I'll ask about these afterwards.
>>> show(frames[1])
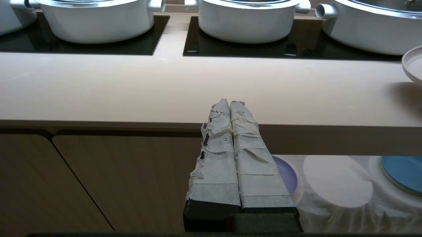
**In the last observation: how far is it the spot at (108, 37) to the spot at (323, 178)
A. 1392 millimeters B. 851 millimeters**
B

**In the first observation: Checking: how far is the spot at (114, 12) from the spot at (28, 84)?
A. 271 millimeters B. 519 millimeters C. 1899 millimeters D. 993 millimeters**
A

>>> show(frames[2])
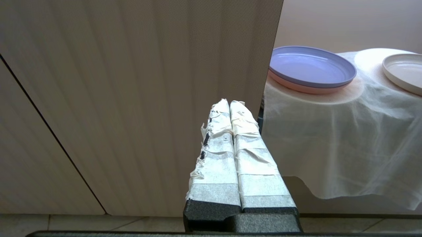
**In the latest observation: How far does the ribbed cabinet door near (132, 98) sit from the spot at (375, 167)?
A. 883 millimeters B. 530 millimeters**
B

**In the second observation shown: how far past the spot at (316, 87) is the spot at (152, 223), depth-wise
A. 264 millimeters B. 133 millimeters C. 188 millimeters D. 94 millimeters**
A

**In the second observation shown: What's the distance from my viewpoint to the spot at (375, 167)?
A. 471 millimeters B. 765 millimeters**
A

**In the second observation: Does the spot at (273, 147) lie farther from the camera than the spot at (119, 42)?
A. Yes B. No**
A

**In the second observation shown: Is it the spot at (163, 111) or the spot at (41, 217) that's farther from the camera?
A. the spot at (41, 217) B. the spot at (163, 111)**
A

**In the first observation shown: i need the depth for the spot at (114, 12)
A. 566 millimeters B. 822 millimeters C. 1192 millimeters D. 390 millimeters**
A

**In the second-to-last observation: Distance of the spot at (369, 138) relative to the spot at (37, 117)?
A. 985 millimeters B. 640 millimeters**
B

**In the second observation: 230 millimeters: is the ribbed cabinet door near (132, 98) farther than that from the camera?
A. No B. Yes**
B

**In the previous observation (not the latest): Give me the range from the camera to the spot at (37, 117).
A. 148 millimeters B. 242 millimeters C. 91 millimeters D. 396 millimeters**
D

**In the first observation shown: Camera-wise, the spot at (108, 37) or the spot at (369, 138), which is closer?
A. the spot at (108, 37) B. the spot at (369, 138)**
B

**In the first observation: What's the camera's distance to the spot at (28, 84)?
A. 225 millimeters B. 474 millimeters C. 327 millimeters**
B

